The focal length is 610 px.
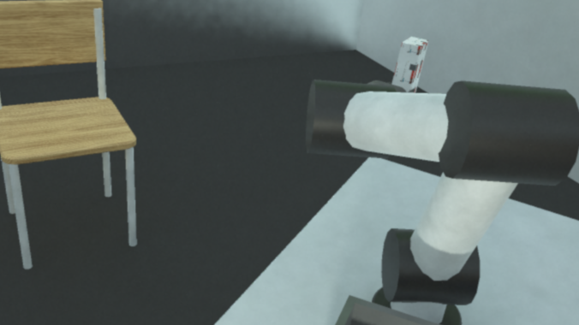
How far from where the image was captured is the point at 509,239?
1.22 meters

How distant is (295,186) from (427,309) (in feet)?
6.58

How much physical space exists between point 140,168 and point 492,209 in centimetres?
238.3

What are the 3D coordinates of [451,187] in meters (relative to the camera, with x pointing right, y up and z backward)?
(0.196, -0.030, -0.730)

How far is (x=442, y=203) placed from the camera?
29.87 inches

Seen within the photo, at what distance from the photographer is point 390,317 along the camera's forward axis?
67.1 cm

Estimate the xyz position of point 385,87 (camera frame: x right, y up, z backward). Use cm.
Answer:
(14.1, 11.0, -89.0)

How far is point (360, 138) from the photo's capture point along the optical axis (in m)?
0.84

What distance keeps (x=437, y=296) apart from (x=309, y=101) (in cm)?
34.6

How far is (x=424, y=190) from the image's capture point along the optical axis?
1363 millimetres

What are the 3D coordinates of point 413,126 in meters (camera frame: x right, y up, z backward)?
(0.151, 0.045, -0.742)

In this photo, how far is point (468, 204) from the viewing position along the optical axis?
725mm

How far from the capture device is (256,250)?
243.6 centimetres

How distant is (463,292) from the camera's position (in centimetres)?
87.3

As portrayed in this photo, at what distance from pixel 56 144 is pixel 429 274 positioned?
1.60 m

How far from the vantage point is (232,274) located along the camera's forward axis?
7.508 ft

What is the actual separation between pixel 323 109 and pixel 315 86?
3.7cm
